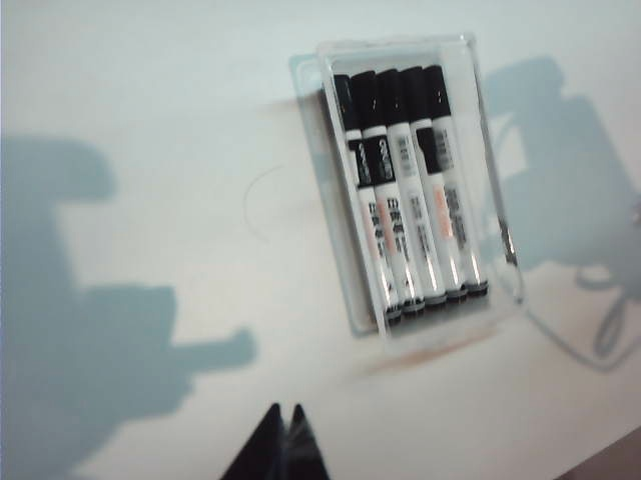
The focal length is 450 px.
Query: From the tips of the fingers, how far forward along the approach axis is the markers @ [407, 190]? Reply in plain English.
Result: 17.7 cm or so.
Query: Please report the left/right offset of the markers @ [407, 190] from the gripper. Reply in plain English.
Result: 5.2 cm to the right, approximately.
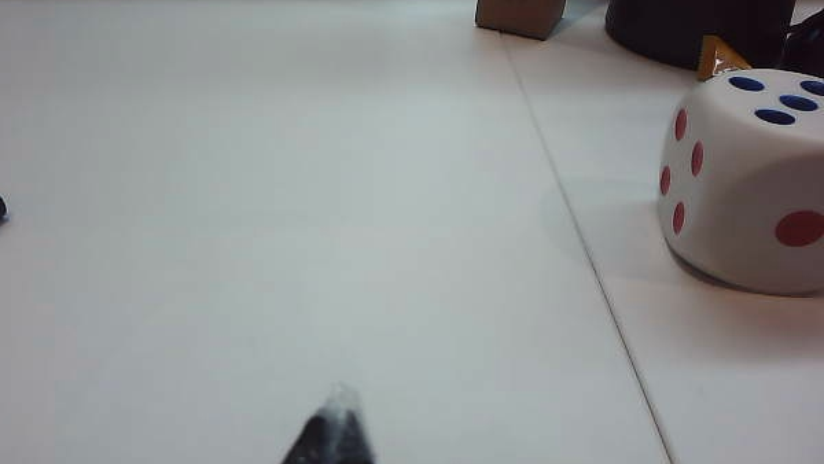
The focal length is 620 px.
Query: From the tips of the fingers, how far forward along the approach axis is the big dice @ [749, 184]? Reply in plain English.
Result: 16.8 cm or so.
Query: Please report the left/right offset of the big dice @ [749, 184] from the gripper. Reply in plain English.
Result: 15.7 cm to the right, approximately.
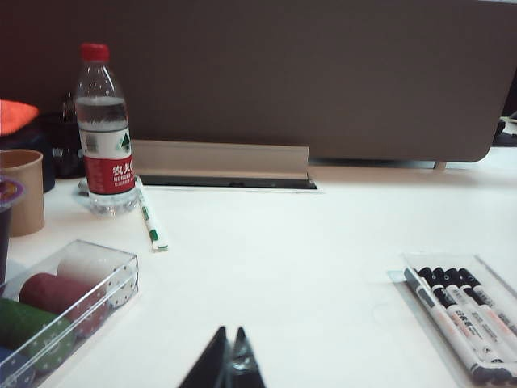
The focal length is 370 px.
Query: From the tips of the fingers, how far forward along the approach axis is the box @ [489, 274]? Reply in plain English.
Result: 26.1 cm or so.
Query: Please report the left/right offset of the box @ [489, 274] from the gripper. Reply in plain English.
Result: 26.1 cm to the right, approximately.
